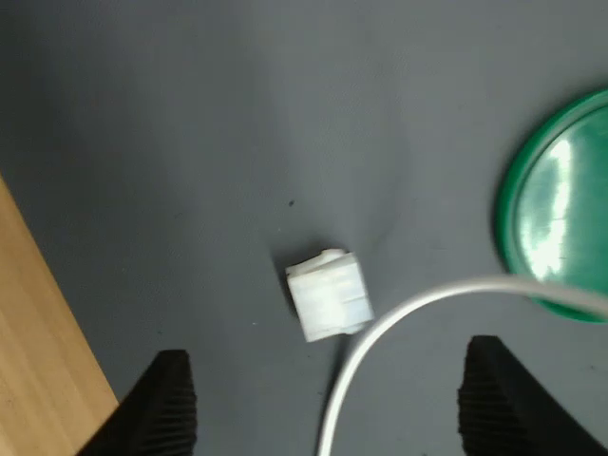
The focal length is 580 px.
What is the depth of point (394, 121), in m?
0.187
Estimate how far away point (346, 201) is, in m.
0.193
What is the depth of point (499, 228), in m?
0.200
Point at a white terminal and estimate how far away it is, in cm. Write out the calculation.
Position in the image: (328, 295)
Edge pixels: (316, 253), (339, 334)
Apparent size = sqrt((339 - 316)^2 + (334 - 253)^2) = 84 px
Physical size: about 2.9 cm
Distance from the camera = focal length * physical size / apparent size = 580 * 2.9 / 84 = 20.0 cm
